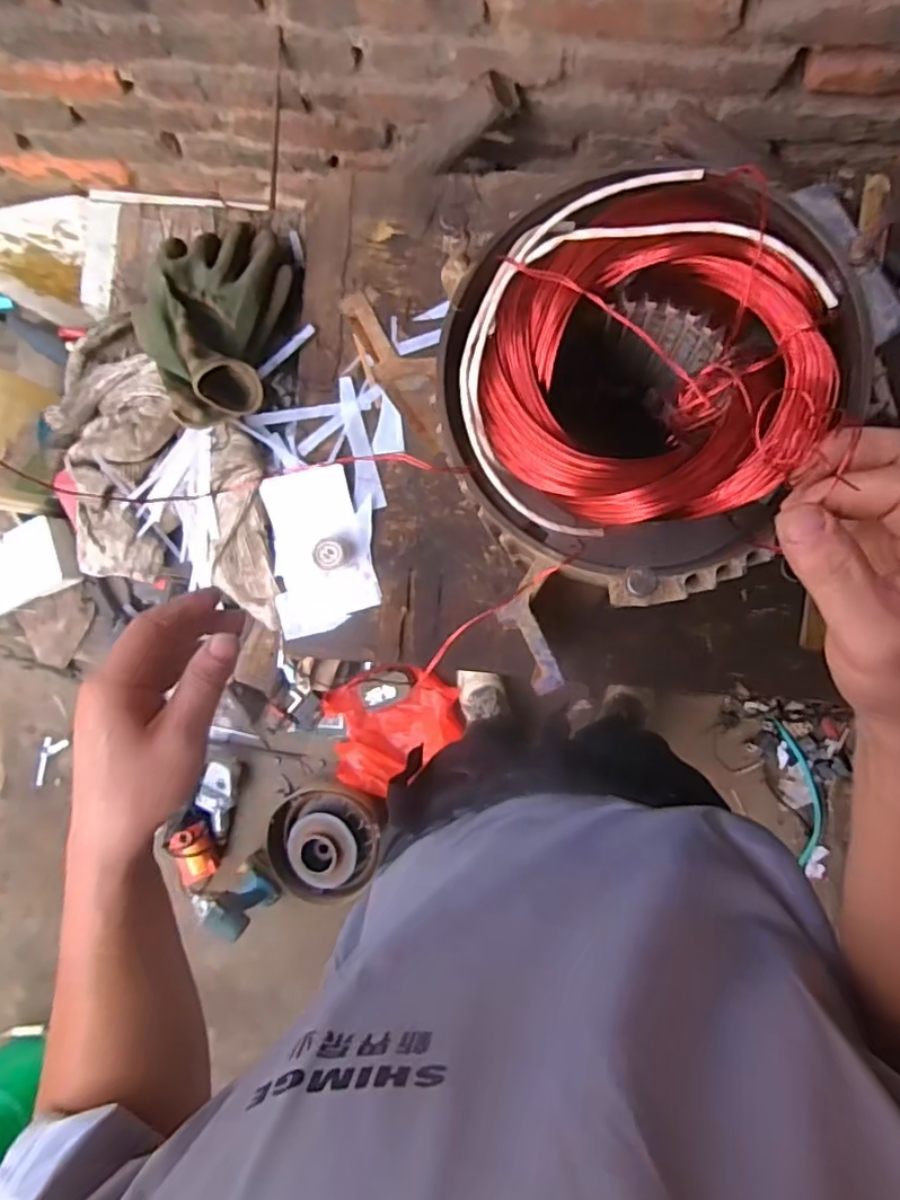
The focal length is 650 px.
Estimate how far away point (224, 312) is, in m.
0.565
